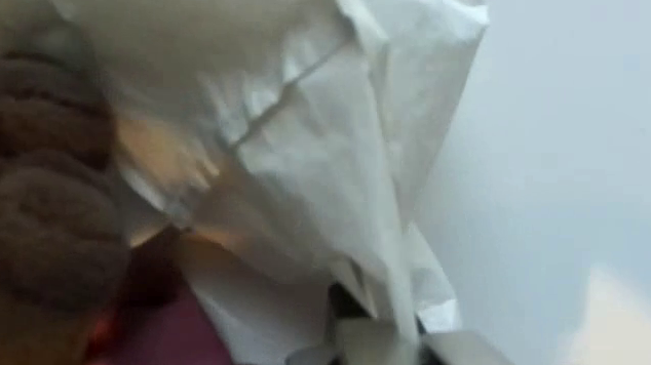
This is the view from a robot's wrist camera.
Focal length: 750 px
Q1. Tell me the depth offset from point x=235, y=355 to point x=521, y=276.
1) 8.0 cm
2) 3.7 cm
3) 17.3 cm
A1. 2)

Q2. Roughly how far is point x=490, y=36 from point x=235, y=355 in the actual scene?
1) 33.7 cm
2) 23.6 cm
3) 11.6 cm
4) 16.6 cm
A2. 3)

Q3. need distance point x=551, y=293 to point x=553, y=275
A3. 0.5 cm

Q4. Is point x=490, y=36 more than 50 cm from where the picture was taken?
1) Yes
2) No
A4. 2)

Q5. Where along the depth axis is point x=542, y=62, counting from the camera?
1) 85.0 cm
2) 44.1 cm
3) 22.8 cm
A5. 3)

